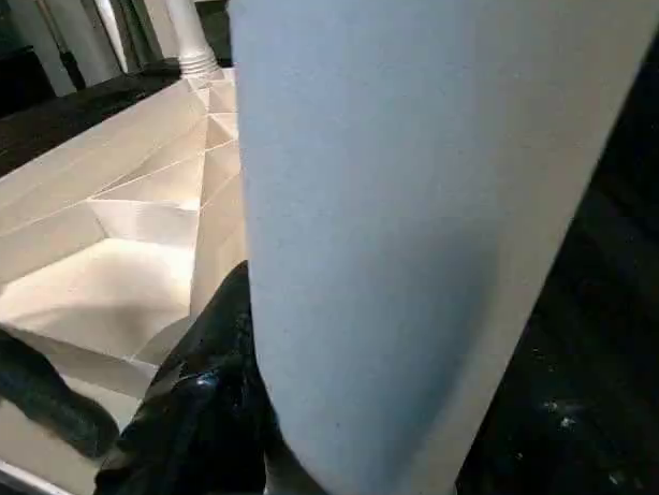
Operator: What's the distance to pixel (236, 375) from the camera position?
Robot: ~6.9 cm.
Operator: camera to the held leg at (411, 208) distance pls
Robot: ~4.8 cm.
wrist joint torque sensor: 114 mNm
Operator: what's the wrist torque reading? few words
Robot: 114 mNm
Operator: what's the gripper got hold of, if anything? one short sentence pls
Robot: It appears to be holding a large, smooth, pale piece that tapers toward the bottom of the view.
Operator: How far from the camera would you say pixel (176, 439) is?
Robot: ~5.7 cm.
Operator: What distance is pixel (195, 358) from the camera at?
Robot: ~7.0 cm.
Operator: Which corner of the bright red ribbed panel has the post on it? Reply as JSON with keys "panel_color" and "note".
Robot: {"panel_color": "cream", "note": "the ribbed panel is cream, not bright red; the post is at its far corner, near the top of the image"}
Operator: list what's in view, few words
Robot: pale tapered piece, cream ribbed panel, white ridged post, black gripper fingers, dark surface
